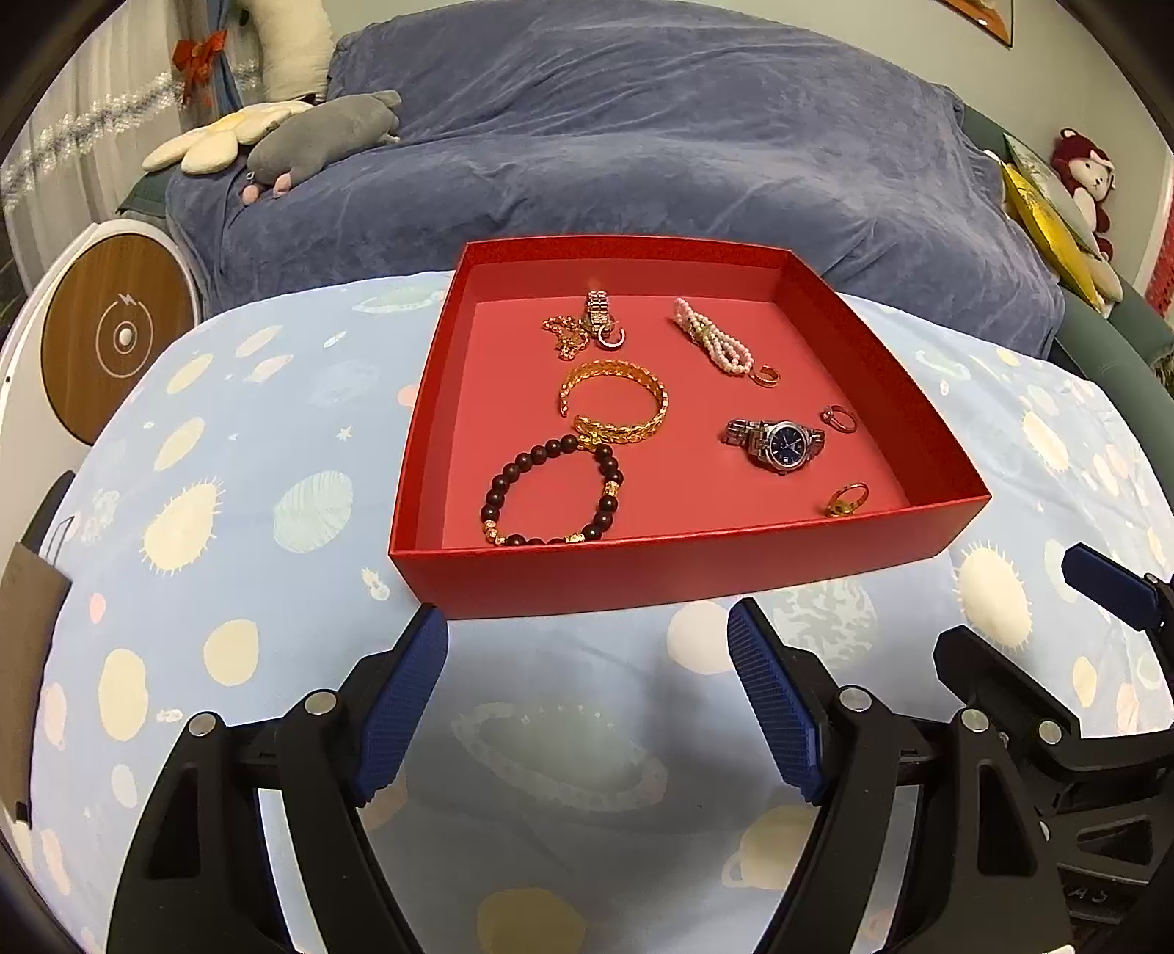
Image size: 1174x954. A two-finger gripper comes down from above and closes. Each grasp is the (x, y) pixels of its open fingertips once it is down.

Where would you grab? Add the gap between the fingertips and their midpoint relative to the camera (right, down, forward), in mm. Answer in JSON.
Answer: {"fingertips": [[654, 335], [726, 322]], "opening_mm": 57, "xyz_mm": [67, -108, 277]}

